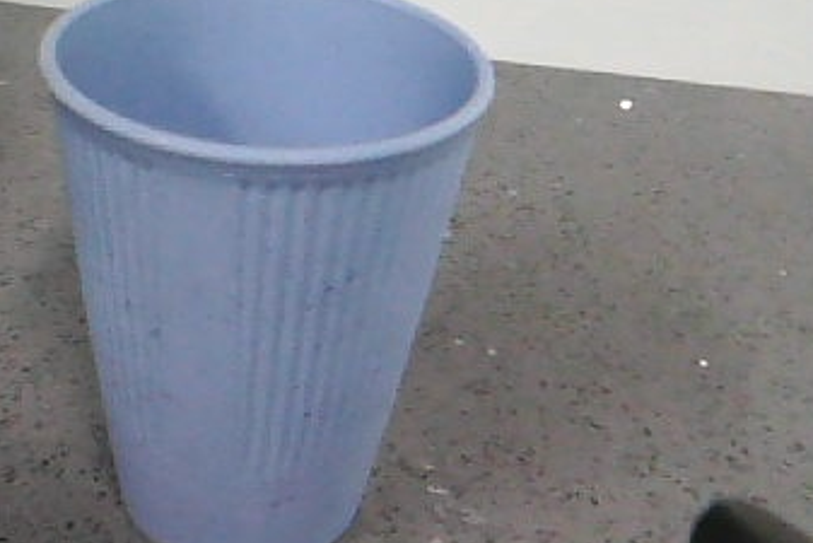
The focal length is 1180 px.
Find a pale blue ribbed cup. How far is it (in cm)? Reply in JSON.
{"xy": [268, 129], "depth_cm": 25.3}
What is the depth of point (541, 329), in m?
0.338
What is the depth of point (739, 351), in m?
0.336
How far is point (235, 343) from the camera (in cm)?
20.0
